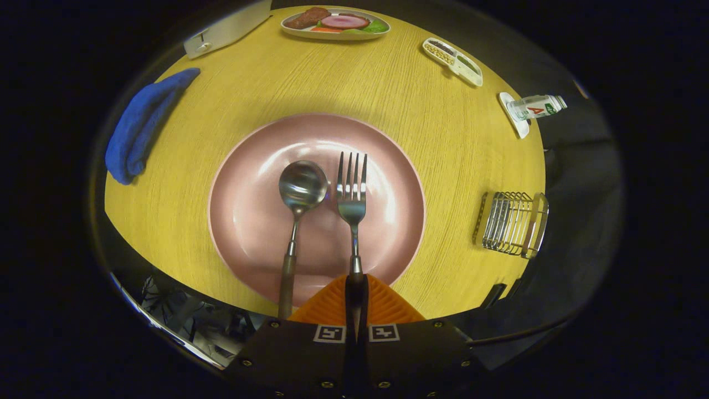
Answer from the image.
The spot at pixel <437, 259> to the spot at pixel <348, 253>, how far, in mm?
131 mm.
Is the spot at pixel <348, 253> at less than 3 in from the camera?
No.
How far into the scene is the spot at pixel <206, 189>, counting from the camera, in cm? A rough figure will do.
14 cm.
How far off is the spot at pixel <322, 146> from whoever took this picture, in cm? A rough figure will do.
16 cm.
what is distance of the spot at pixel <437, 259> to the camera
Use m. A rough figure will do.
0.23 m.
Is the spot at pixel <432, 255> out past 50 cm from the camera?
No.
